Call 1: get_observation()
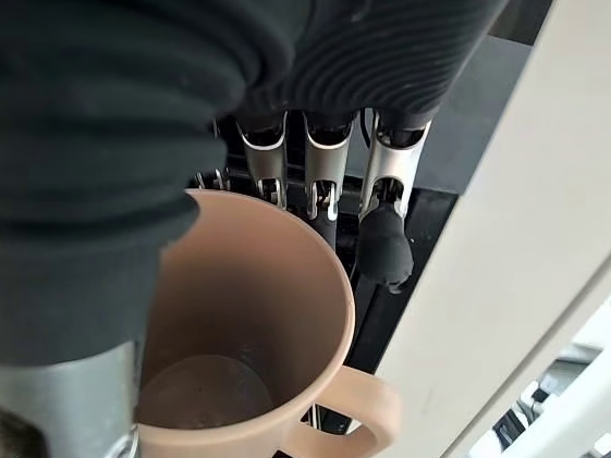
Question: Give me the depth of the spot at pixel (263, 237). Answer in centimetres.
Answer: The z-distance from the camera to the spot at pixel (263, 237) is 12.8 centimetres.

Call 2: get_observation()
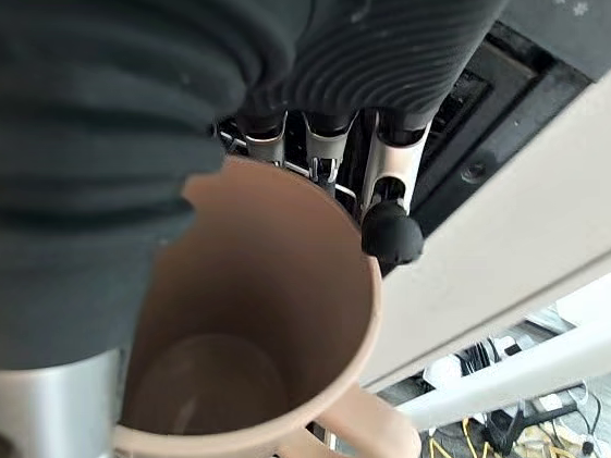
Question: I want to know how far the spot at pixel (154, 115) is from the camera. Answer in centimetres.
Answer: Seen from the camera, the spot at pixel (154, 115) lies at a depth of 4.9 centimetres.

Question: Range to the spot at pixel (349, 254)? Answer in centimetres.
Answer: The image puts the spot at pixel (349, 254) at a depth of 11.0 centimetres.

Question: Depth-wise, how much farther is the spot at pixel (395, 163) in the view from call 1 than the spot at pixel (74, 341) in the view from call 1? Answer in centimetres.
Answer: The front-to-back separation from the spot at pixel (74, 341) in the view from call 1 back to the spot at pixel (395, 163) in the view from call 1 is 6.4 centimetres.

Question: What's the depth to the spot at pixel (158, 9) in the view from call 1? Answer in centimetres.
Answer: The z-distance from the camera to the spot at pixel (158, 9) in the view from call 1 is 4.3 centimetres.

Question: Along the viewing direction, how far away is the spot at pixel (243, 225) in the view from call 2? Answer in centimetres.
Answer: Looking through the camera, the spot at pixel (243, 225) in the view from call 2 is about 12.9 centimetres away.

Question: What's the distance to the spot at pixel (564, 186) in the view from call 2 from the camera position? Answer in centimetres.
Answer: Seen from the camera, the spot at pixel (564, 186) in the view from call 2 lies at a depth of 19.0 centimetres.

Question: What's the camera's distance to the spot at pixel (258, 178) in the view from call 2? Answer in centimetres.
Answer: The scene depth at the spot at pixel (258, 178) in the view from call 2 is 11.6 centimetres.

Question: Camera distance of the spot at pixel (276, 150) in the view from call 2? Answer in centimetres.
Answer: Relative to the camera, the spot at pixel (276, 150) in the view from call 2 sits at a depth of 13.9 centimetres.

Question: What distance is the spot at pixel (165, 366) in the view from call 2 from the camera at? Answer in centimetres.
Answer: Along the camera's viewing axis, the spot at pixel (165, 366) in the view from call 2 is 15.0 centimetres out.

